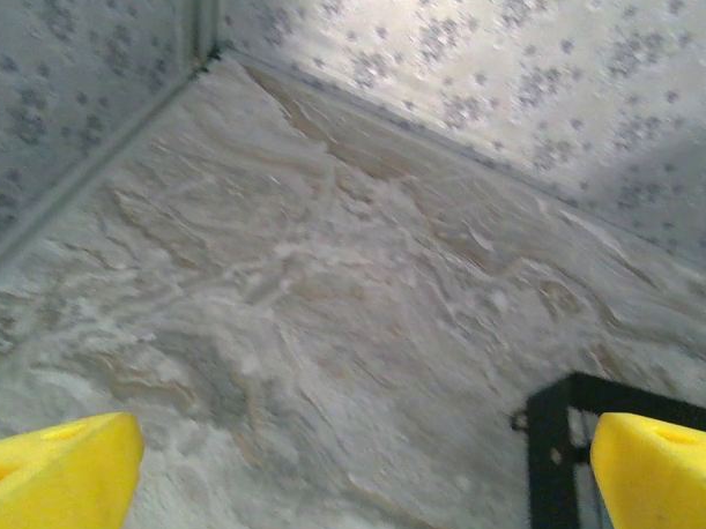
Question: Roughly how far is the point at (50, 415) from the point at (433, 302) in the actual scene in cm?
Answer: 29.5

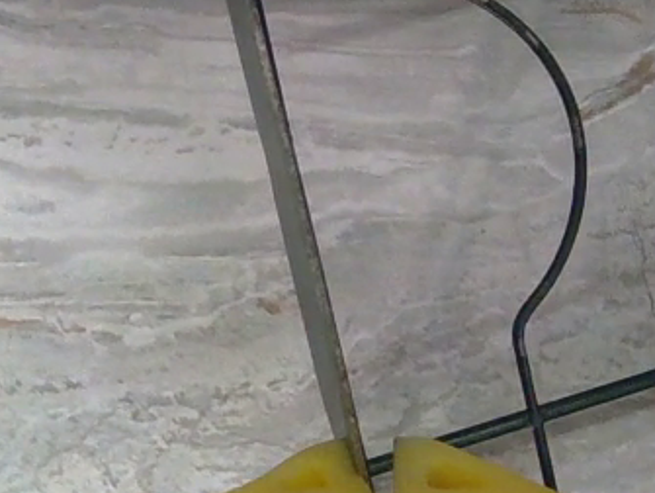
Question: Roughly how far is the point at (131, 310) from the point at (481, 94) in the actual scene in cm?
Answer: 8.1

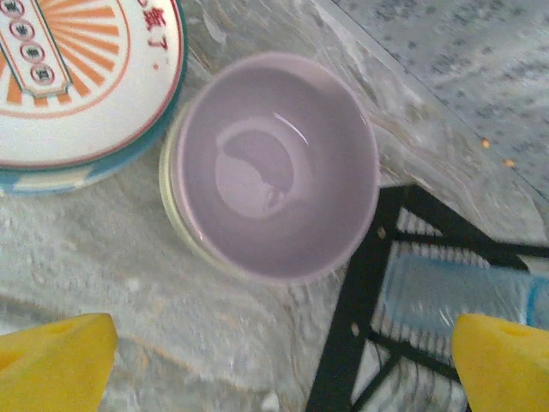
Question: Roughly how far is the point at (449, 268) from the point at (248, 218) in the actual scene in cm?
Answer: 21.8

